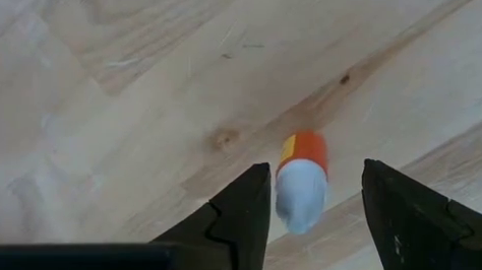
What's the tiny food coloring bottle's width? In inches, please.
Around 0.6 inches.

